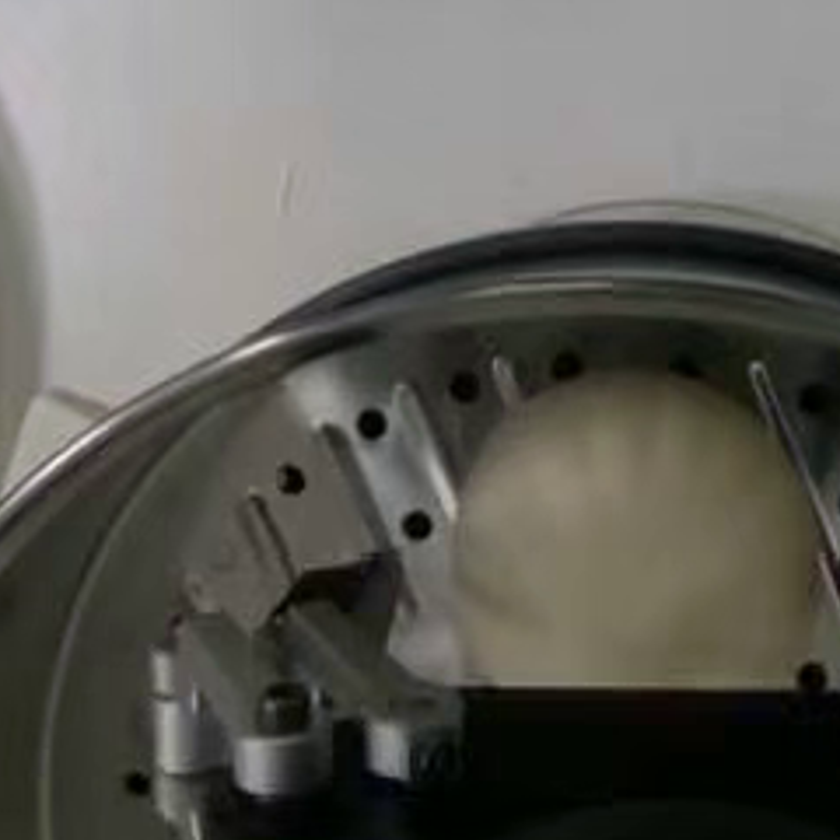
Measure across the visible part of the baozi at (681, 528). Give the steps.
Real span ≈ 7.3 cm
Endpoints: (446, 528), (817, 528)
Apparent span = 817 - 446 = 371 px
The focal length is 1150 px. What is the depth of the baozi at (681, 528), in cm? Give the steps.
Depth = focal length * real span / apparent span = 1150 * 7.3 / 371 = 22.6 cm
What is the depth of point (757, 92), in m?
0.376
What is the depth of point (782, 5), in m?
0.371
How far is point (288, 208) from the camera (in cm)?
39.5
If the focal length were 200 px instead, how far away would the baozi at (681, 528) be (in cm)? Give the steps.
Depth = focal length * real span / apparent span = 200 * 7.3 / 371 = 3.9 cm
